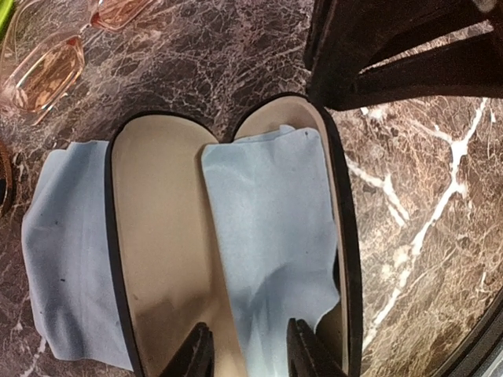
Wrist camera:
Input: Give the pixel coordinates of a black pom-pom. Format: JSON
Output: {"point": null}
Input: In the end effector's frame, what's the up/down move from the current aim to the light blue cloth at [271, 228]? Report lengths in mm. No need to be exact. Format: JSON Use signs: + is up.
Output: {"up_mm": 24}
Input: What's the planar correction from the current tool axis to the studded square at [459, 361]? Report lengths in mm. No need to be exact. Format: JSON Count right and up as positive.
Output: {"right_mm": null, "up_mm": null}
